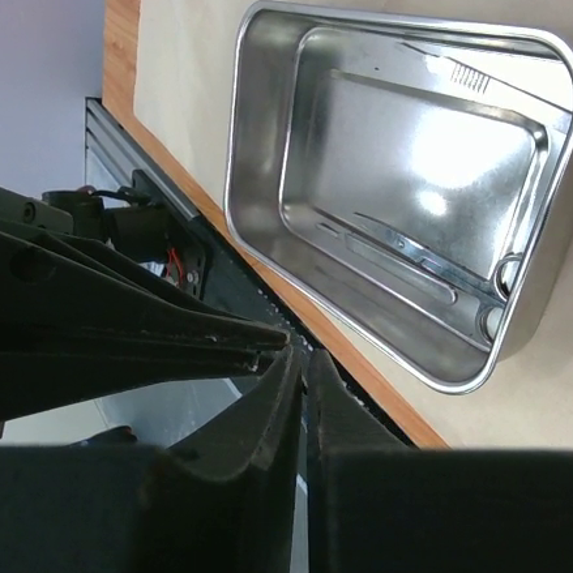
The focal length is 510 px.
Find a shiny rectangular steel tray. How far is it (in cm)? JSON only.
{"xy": [417, 155], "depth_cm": 28.7}
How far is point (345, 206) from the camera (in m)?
0.34
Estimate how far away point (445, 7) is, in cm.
25.5
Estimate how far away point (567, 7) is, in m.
0.21
